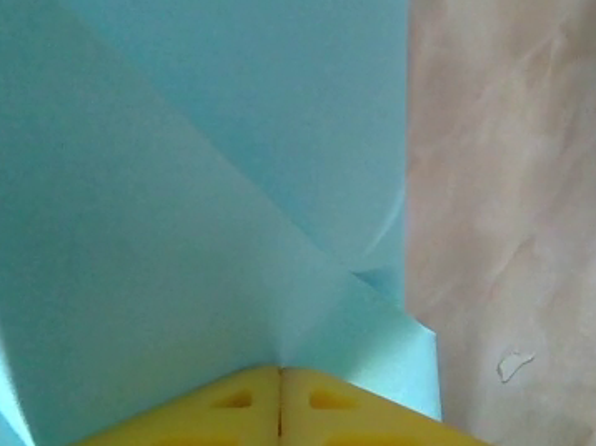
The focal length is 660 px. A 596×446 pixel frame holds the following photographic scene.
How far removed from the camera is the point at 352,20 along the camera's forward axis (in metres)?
0.087

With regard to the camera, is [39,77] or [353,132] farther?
[353,132]

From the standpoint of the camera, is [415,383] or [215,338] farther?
[415,383]

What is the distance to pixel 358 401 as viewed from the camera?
82mm

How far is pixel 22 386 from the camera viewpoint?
69 millimetres

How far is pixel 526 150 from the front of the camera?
0.429ft

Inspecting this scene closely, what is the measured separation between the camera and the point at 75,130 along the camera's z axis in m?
0.064

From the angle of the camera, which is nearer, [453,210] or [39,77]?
[39,77]

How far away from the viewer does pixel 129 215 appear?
0.071 m

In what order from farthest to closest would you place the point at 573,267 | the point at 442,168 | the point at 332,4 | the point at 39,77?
the point at 573,267
the point at 442,168
the point at 332,4
the point at 39,77

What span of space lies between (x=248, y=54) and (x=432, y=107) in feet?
0.130

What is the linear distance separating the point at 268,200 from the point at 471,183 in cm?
5.0

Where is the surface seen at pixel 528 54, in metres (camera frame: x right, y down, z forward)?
(0.043, -0.032, 0.122)

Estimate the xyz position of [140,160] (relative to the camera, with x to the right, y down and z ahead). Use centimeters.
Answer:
(-1.7, -0.7, 7.0)

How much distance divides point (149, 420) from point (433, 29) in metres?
0.069

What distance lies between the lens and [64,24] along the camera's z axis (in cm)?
6.0

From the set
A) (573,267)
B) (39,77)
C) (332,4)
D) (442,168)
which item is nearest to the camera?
(39,77)

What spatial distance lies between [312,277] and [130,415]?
0.100ft

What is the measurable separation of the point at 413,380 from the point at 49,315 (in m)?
0.070

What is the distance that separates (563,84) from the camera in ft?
0.440

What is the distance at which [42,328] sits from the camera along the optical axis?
0.068m

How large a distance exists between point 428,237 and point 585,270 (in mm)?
72

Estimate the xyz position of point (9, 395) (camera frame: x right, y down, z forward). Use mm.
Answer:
(-30, 18, 68)
